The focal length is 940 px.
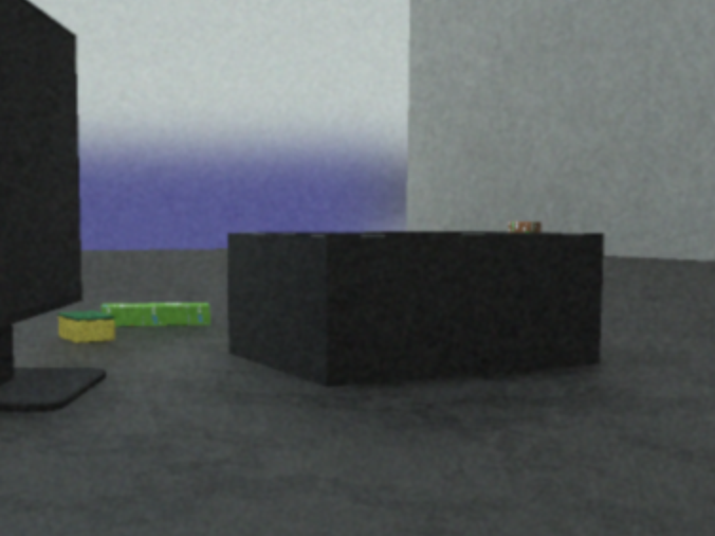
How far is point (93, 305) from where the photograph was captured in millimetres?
2019

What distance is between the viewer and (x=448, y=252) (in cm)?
112.7

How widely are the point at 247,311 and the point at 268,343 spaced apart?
0.252 feet

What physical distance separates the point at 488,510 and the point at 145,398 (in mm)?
473

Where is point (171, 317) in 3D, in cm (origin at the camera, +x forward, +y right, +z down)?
(165.1, -33.0, 8.8)

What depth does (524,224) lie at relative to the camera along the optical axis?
1540 millimetres

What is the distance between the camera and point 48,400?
35.56 inches

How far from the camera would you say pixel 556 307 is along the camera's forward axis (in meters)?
1.21

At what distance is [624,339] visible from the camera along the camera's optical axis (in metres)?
1.51

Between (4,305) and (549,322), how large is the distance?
25.88 inches

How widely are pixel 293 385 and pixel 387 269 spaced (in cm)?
17.1

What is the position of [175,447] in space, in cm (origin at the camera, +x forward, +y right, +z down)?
(76.3, -15.0, 14.9)

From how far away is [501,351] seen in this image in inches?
46.17

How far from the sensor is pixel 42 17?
1117 mm

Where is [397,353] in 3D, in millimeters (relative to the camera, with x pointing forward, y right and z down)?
(1099, 46, 100)

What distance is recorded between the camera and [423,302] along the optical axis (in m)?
1.11
